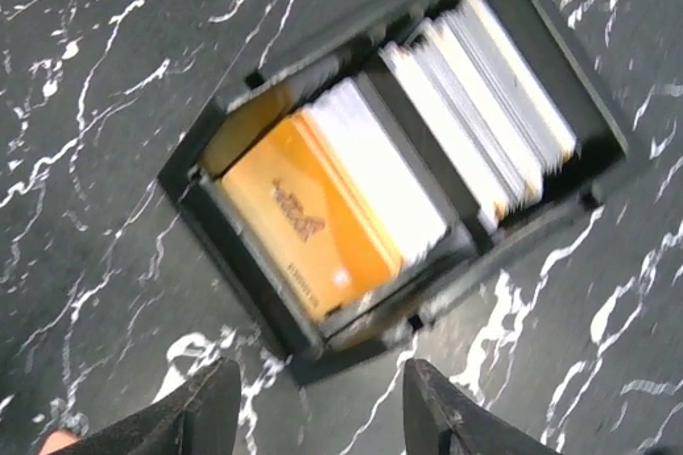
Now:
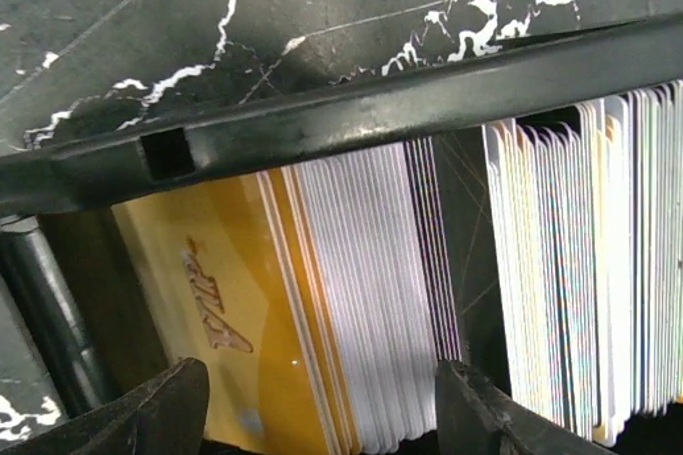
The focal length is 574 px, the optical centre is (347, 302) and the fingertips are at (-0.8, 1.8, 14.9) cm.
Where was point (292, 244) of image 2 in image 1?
[322, 151]
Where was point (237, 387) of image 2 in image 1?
[325, 258]
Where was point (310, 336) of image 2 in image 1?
[351, 198]
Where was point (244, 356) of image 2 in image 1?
[322, 233]
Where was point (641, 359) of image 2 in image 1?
[528, 136]
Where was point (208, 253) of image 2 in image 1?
[285, 181]
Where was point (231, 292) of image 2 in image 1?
[302, 195]
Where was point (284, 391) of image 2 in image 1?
[349, 238]
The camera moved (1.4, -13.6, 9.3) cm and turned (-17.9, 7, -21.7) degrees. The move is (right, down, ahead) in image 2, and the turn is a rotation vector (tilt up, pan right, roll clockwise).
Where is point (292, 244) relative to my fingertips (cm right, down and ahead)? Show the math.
In image 1: (322, 151)
Lens distortion: small
Without the rotation = (322, 151) rotated by (17.9, -7, 21.7) degrees = (348, -76)
Disparity in y = -76 - 244 = -320 px
Pixels from centre = -76 - 302 = -378 px
Depth = (focal length × move down - pixels from centre × move ahead) / disparity = (574 × (-13.6) - (-378) × 9.3) / (-320) = (-7806.4 - (-3515.4)) / (-320) = -4291 / (-320) = 13.4 cm
Right of the camera = (x - centre x) × depth / focal length = (292 - 347) × 13.4 / 574 = -1.3 cm
Down from the camera = (y - centre y) × depth / focal length = (244 - 302) × 13.4 / 574 = -1.4 cm
Offset = (right, down, depth) - fingertips = (-1.3, -1.4, 13.4) - (-0.8, 1.8, 14.9) = (-0.5, -3.2, -1.5) cm
Would closing now pinch that exact spot? no
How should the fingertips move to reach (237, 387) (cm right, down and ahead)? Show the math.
In image 1: (325, 258)
Lens distortion: small
Without the rotation = (325, 258) rotated by (17.9, -7, 21.7) degrees = (306, 50)
Disparity in y = 50 - 387 = -337 px
Pixels from centre = 50 - 302 = -252 px
Depth = (focal length × move down - pixels from centre × move ahead) / disparity = (574 × (-13.6) - (-252) × 9.3) / (-337) = (-7806.4 - (-2343.6)) / (-337) = -5462.8 / (-337) = 16.2 cm
Right of the camera = (x - centre x) × depth / focal length = (237 - 347) × 16.2 / 574 = -3.1 cm
Down from the camera = (y - centre y) × depth / focal length = (387 - 302) × 16.2 / 574 = 2.4 cm
Offset = (right, down, depth) - fingertips = (-3.1, 2.4, 16.2) - (-0.8, 1.8, 14.9) = (-2.3, 0.6, 1.3) cm
Would closing now pinch that exact spot? maybe
